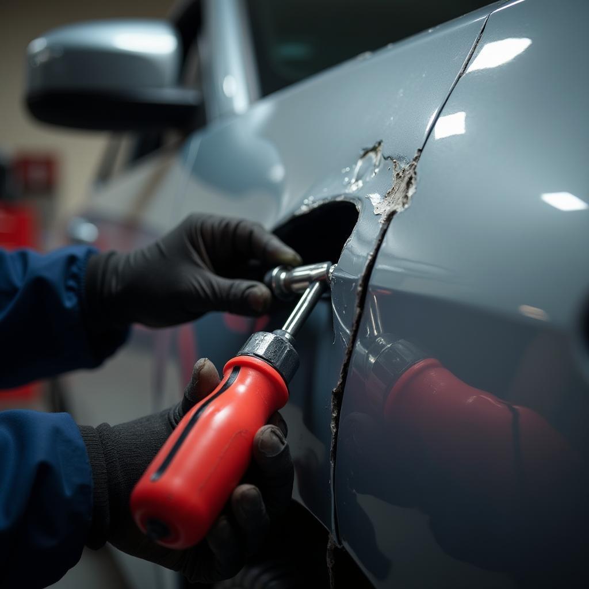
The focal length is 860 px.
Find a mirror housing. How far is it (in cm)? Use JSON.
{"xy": [109, 76], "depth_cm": 95.9}
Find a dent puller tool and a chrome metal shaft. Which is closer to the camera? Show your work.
Dent puller tool: at (225, 424), depth ~ 55.6 cm
Chrome metal shaft: at (296, 278), depth ~ 65.1 cm
Comparison: 55.6 < 65.1
Closer: dent puller tool
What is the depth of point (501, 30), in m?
0.560
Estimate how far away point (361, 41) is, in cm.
100.6
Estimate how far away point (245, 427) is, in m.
0.565
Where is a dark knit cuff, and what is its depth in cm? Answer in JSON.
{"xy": [96, 489], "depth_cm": 63.2}
